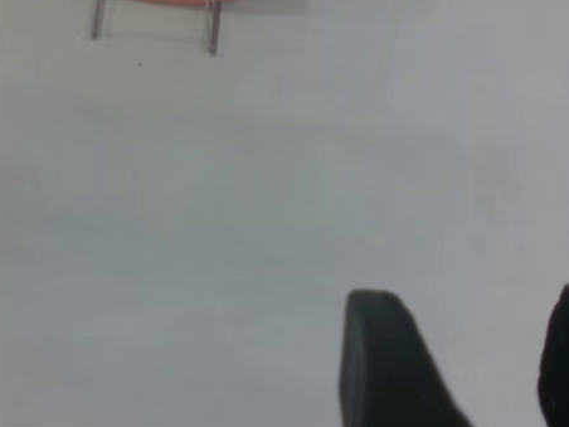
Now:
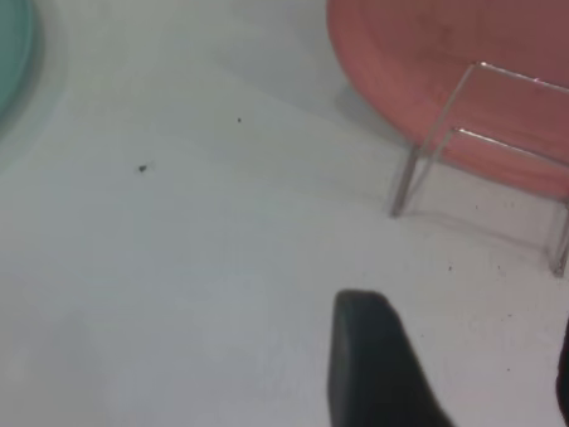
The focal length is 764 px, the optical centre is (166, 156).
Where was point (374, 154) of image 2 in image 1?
[72, 0]
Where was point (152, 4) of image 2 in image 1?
out of view
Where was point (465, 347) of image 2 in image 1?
[158, 112]
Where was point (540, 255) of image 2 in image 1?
[199, 44]
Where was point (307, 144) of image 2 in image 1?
[19, 1]
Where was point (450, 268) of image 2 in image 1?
[139, 65]
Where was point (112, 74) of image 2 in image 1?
out of view
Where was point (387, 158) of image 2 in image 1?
[82, 1]
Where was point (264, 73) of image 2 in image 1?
out of view
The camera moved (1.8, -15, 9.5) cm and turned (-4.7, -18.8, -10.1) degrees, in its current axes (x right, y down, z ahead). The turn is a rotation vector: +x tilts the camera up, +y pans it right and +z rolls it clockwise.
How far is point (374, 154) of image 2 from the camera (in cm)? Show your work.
In image 1: (72, 0)
Lens distortion: small
Corrected for the turn = (72, 0) rotated by (4.7, 18.8, 10.1) degrees = (361, -63)
Parallax in y = -63 - 154 = -217 px
Pixels from centre = -63 - 156 = -219 px
Depth = (focal length · move down - pixels from centre · move ahead) / parallax = (764 · (-15) - (-219) · 9.5) / (-217) = (-11460 - (-2080.5)) / (-217) = -9379.5 / (-217) = 43.2 cm
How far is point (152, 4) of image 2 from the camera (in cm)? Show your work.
In image 1: out of view, so can't triangulate
Depth by eye ≈ 51.3 cm
